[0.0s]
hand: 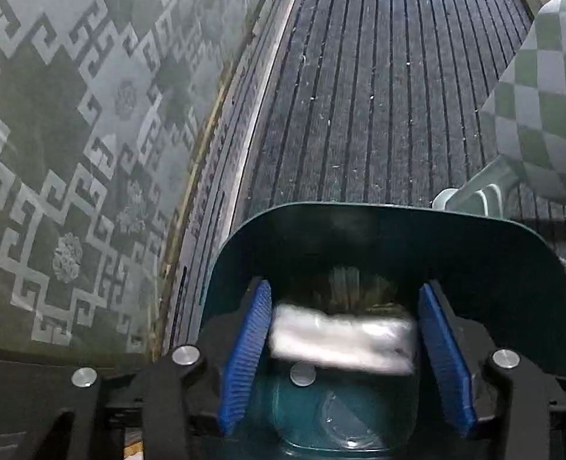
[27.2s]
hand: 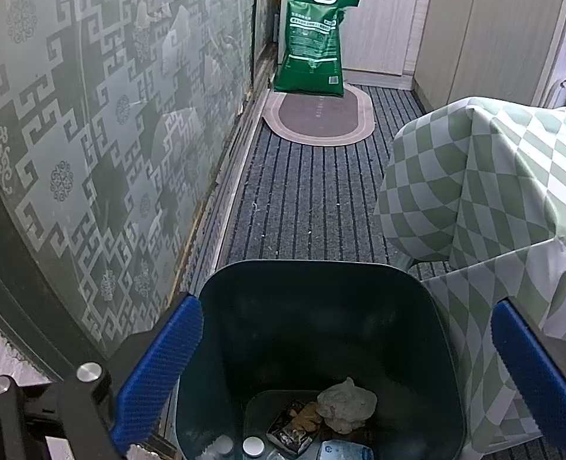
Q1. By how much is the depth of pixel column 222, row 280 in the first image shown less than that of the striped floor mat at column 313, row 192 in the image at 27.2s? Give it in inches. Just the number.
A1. 26.8

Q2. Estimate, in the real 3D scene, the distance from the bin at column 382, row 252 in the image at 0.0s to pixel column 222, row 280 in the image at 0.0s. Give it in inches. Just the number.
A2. 4.3

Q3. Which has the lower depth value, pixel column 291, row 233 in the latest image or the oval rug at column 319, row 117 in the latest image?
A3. pixel column 291, row 233 in the latest image

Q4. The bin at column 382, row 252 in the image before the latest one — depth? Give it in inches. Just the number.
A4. 9.4

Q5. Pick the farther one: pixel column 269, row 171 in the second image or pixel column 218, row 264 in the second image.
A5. pixel column 269, row 171 in the second image

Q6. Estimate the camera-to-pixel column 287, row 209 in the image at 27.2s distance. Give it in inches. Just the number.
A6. 33.0

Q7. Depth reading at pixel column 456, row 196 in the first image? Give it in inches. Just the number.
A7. 17.2

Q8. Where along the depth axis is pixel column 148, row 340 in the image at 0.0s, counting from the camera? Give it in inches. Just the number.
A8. 12.0

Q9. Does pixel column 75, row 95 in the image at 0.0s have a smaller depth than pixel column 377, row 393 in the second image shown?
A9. yep

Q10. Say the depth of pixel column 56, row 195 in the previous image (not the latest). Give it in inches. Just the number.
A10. 6.7

